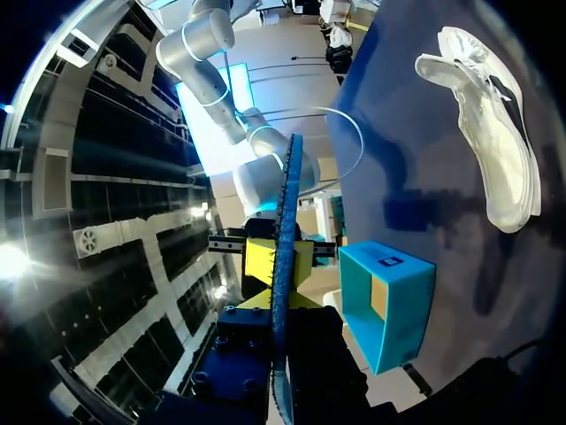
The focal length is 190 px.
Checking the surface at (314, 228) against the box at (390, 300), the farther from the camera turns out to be the surface at (314, 228).
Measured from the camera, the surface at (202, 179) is 6.01 m away.
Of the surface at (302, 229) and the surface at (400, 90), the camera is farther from the surface at (302, 229).
